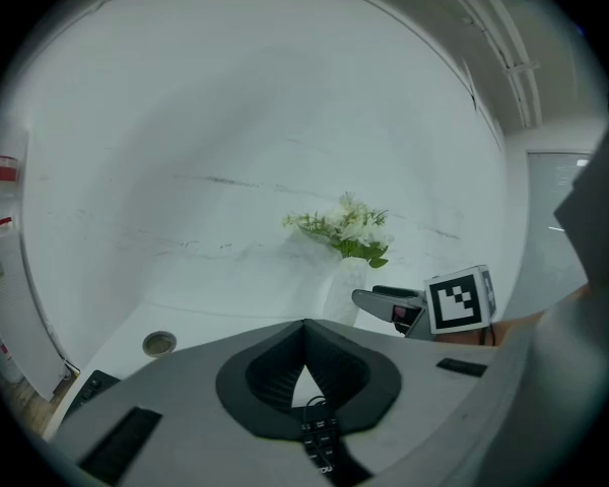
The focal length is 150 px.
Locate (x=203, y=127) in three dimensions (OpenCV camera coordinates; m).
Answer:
(-0.226, -0.257, 0.254)

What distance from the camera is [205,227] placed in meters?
0.293

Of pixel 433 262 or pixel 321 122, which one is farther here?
pixel 433 262

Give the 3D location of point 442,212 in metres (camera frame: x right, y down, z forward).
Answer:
(0.622, -0.137, 0.544)

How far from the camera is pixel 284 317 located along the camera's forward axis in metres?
0.372

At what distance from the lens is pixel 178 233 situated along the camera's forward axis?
0.907ft

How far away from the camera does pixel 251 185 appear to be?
0.310 m

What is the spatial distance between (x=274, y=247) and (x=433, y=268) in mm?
713

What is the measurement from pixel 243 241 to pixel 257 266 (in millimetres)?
63

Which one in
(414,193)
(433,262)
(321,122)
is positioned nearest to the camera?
(321,122)

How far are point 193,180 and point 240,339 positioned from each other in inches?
13.26

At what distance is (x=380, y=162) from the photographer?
40.0 centimetres

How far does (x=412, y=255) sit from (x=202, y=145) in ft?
2.368

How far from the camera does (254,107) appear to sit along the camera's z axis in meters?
0.277

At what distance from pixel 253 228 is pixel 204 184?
0.144m

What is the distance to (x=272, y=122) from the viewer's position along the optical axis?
29.7cm

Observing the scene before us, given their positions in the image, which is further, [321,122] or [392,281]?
[392,281]

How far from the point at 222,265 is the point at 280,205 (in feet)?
0.608

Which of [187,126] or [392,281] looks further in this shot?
[392,281]

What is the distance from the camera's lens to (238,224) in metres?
0.313

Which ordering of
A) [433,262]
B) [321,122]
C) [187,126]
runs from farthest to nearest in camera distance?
1. [433,262]
2. [321,122]
3. [187,126]

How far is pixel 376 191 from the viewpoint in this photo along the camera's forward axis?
1.343ft

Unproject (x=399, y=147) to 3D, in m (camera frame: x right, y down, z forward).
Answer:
(0.322, -0.325, 0.416)
